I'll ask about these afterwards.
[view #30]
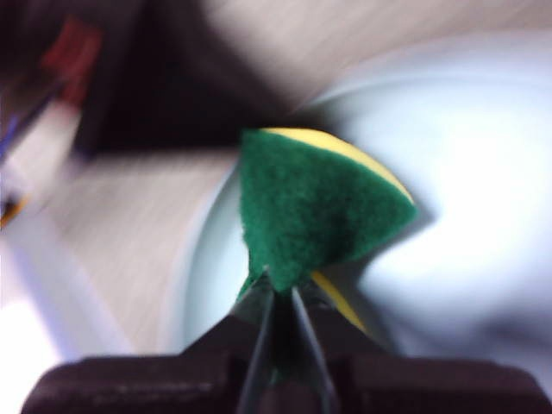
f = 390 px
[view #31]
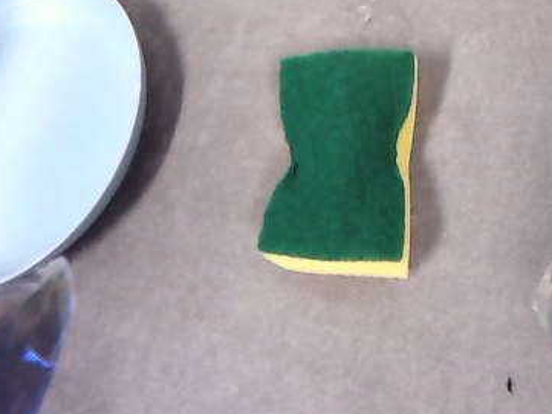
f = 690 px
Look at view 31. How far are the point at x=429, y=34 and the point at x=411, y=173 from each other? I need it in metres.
0.074 m.

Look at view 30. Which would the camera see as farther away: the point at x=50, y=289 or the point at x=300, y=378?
The point at x=50, y=289.

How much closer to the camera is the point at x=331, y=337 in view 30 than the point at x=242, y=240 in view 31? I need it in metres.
0.260 m.

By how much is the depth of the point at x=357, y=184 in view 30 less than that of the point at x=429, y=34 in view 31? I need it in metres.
0.158 m.

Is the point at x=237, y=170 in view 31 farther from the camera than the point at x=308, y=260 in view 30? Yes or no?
Yes.

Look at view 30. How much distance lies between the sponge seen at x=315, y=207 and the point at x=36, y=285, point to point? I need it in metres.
0.292 m.

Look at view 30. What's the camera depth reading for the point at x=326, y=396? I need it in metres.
0.074 m.

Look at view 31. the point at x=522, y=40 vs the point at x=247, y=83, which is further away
The point at x=247, y=83.

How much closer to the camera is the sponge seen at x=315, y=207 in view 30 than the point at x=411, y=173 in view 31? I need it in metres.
0.175 m.

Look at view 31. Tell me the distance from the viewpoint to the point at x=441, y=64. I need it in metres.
0.331 m.

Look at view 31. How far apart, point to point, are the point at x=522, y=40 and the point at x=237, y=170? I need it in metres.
0.155 m.

